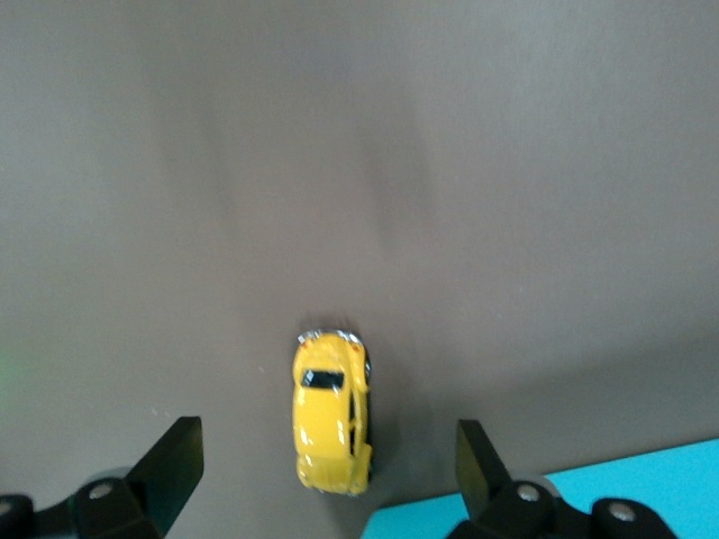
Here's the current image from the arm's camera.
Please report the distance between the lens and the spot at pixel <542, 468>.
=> 26.6 cm
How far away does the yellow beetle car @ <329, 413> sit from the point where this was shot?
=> 25.5 cm
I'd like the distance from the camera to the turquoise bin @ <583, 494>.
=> 24.1 cm
